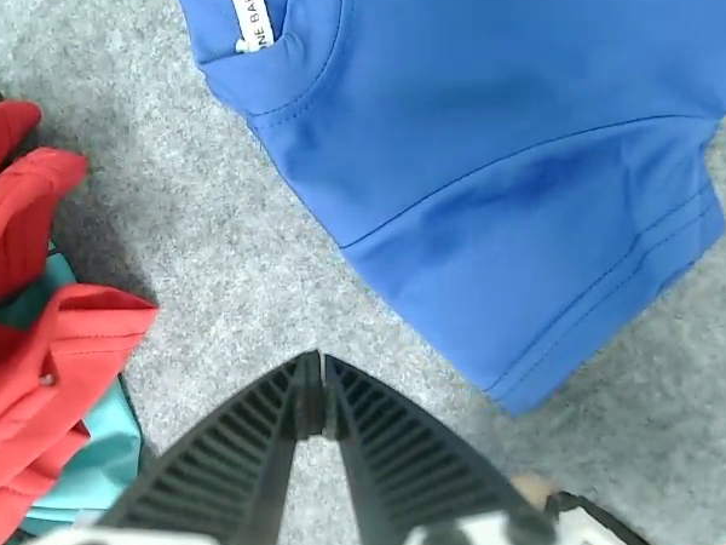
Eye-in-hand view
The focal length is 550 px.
Query: Where along the depth axis is point (69,70), counting from the camera?
Result: ~22 cm
Query: Along the viewing direction, how far away is point (153,122)?
Result: ~22 cm
Query: Which is closer to the camera if you compare point (284,178) and point (291,419)?
Result: point (291,419)
Query: Quick one: depth of point (241,119)?
Result: ~22 cm
Query: Please verify whether the lens is less than 9 cm from point (511,366). Write 1 for yes and 0 for no.
Result: 0
